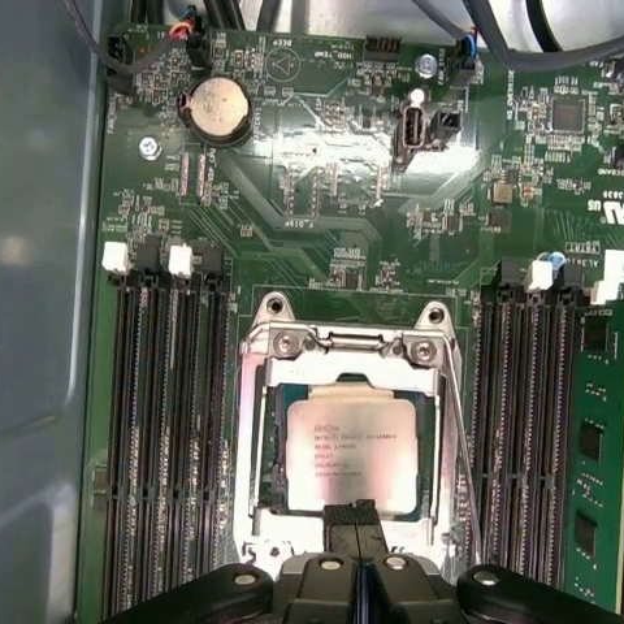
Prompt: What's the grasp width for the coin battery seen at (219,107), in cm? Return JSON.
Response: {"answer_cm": 2.2}

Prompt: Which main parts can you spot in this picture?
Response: Circuit board, processor, memory slots, coin battery, cables, gripper

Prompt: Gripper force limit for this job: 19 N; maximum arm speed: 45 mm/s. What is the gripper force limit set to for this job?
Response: 19 N

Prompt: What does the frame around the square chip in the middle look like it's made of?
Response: It appears to be made of shiny, silvery metal.

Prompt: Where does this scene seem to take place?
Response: It looks like the inside of an open computer case.

